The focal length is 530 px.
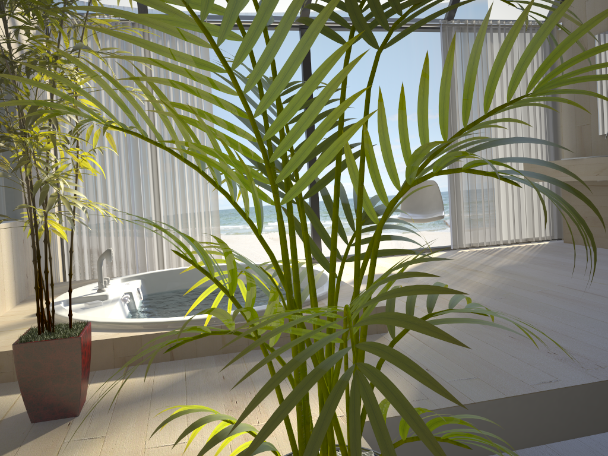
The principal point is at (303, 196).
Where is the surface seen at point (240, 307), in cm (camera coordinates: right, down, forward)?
(-9, 16, 74)

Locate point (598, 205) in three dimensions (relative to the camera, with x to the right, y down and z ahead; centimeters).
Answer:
(254, 7, 453)

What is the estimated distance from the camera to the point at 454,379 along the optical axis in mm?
1830

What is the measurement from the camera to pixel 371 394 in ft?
1.61

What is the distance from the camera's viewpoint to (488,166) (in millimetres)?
4883

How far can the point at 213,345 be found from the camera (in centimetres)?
224

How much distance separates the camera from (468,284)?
133 inches

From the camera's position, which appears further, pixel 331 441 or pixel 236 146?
pixel 331 441

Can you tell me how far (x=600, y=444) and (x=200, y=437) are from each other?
1256 millimetres

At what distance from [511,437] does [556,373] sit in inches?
12.5

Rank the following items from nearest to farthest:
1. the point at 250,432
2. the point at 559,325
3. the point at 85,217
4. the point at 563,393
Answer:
the point at 250,432
the point at 563,393
the point at 559,325
the point at 85,217

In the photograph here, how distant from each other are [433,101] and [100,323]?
544 inches

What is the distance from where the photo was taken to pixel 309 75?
15.0 feet

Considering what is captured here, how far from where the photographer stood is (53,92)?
30.8 inches

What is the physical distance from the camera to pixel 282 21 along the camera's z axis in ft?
1.96

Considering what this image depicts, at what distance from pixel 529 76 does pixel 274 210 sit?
34.4ft

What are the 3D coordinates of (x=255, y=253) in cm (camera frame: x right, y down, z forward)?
(-138, 162, 1484)

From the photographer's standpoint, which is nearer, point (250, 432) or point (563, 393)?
point (250, 432)

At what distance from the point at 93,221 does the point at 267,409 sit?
2905 mm

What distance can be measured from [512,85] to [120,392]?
1.72 meters

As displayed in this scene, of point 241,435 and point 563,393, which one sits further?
point 563,393

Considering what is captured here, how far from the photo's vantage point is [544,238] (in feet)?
16.4

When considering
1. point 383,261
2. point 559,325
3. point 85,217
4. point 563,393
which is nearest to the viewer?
point 563,393
